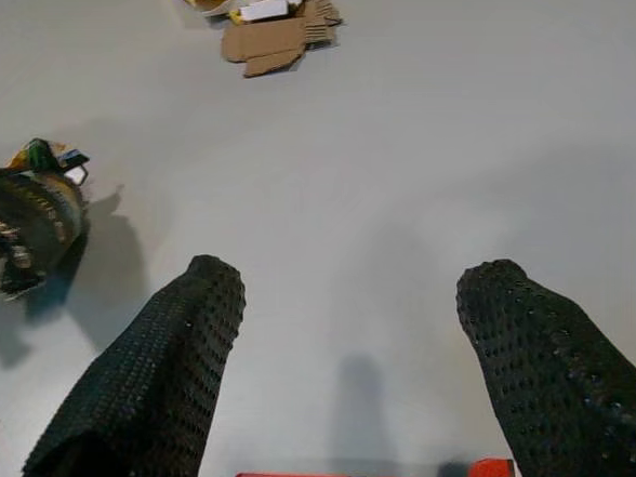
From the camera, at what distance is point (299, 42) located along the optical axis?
0.35 metres

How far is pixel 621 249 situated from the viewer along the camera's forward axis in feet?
0.59

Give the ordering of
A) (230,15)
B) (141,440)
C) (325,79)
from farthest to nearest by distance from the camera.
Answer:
(230,15)
(325,79)
(141,440)

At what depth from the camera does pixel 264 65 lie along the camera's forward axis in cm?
34.6

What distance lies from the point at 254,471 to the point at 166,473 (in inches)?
3.95

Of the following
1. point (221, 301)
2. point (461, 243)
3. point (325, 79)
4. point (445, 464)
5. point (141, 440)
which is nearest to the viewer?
point (141, 440)

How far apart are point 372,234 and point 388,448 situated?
0.319 ft

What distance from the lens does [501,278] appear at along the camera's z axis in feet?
0.29

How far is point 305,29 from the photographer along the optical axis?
0.36 meters

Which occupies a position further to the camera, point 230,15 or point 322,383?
point 230,15

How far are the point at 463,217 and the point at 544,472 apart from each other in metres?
0.15

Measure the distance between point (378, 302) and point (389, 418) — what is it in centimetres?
4.9

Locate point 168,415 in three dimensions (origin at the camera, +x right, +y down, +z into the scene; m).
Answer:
(-0.022, 0.026, 0.065)

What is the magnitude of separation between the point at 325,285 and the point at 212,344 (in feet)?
0.39

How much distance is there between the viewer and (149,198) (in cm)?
26.3

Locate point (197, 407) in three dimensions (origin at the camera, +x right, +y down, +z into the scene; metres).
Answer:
(-0.021, 0.029, 0.075)

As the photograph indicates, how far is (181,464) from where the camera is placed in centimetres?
6.9

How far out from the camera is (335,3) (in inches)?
15.96

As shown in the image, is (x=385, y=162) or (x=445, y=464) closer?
(x=445, y=464)

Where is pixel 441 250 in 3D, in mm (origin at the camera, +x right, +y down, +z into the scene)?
(57, 5, 198)

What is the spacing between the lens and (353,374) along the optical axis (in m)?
0.17

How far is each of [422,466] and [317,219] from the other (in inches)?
4.88

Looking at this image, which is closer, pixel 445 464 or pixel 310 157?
pixel 445 464
